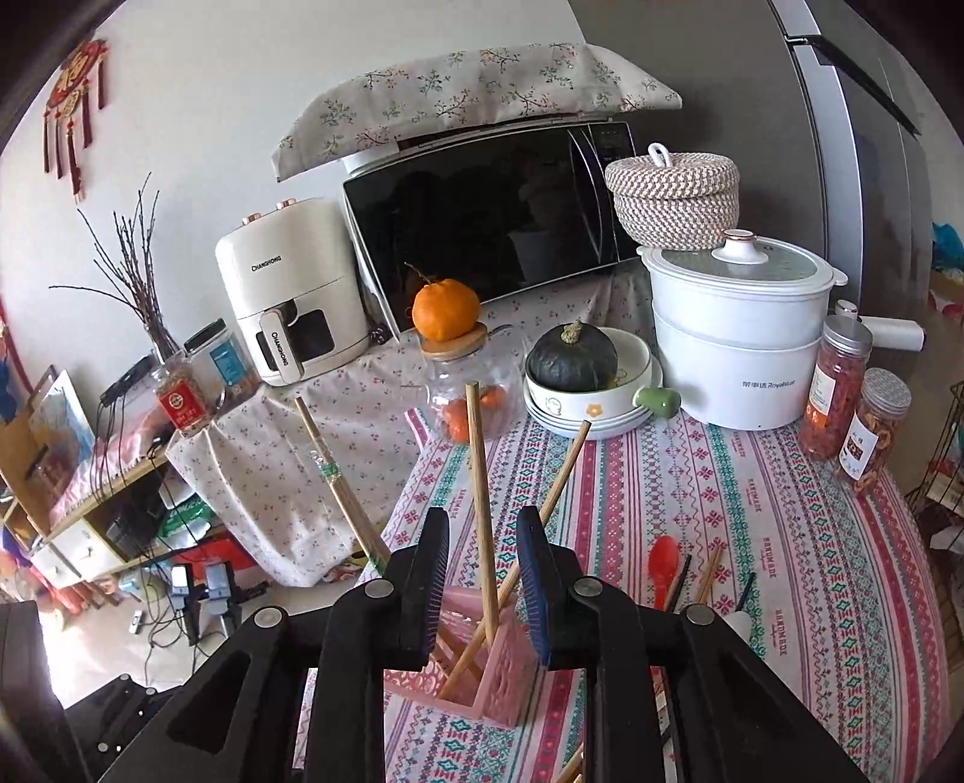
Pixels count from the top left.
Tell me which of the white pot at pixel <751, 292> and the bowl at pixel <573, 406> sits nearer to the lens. white pot
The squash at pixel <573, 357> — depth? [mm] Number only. 378
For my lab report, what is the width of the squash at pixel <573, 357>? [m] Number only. 0.100
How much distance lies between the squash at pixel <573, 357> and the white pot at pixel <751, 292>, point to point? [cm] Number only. 19.6
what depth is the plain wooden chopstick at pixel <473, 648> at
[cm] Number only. 19.1
